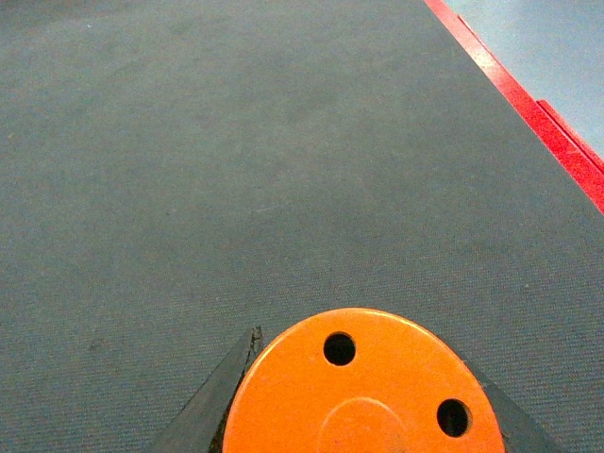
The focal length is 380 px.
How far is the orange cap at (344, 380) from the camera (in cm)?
6.7
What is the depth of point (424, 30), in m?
0.497
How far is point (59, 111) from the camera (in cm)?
49.4
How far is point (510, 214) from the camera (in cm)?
28.6
